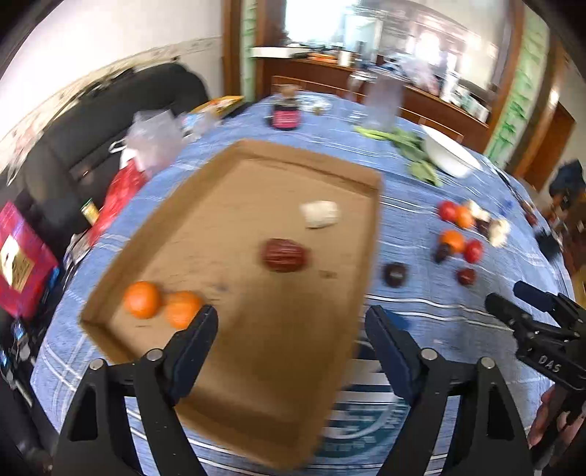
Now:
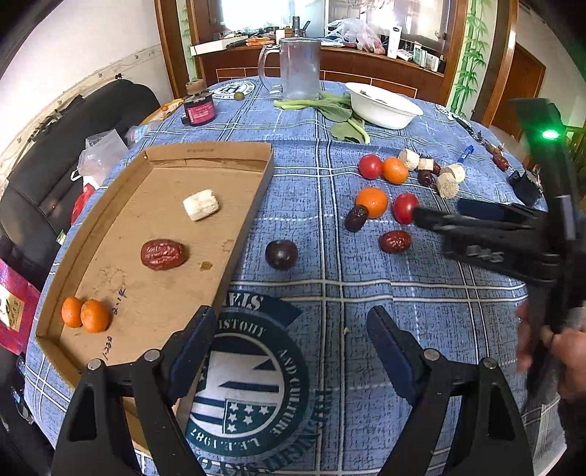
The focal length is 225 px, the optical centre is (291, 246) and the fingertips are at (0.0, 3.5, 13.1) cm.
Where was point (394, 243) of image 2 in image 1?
[465, 278]
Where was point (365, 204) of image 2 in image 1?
[450, 243]
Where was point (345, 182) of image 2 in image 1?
[429, 220]
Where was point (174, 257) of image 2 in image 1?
[301, 261]
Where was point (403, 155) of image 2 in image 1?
[467, 205]
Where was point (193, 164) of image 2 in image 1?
[294, 170]
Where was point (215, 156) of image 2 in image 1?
[324, 169]
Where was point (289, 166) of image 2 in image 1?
[383, 195]
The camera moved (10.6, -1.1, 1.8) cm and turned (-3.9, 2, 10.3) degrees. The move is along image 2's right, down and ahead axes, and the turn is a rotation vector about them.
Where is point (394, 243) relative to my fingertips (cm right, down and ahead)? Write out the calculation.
Match in image 1: (465, 278)
Lens distortion: too large to triangulate
Estimated depth ~ 19.1 cm
Right of the camera ~ 9.4 cm
Down from the camera ~ -0.3 cm
Offset = (right, down, depth) - fingertips = (9.4, -0.3, 19.1) - (0.0, 3.5, 13.1) = (9.4, -3.8, 6.0) cm
Is that point where the fingertips would close? no
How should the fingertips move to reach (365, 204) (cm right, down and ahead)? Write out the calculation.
Match in image 1: (450, 243)
Lens distortion: too large to triangulate
Estimated depth ~ 21.0 cm
Right of the camera ~ 7.2 cm
Down from the camera ~ -4.1 cm
Offset = (right, down, depth) - fingertips = (7.2, -4.1, 21.0) - (0.0, 3.5, 13.1) = (7.2, -7.6, 7.9) cm
Is that point where the fingertips would close? no
